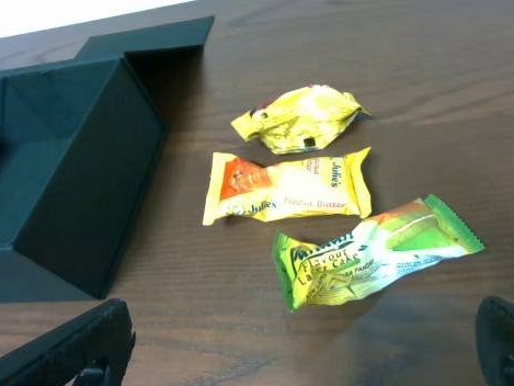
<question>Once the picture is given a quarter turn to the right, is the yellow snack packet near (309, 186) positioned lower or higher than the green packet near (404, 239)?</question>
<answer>higher</answer>
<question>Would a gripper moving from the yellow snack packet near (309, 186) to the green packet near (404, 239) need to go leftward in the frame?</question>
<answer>no</answer>
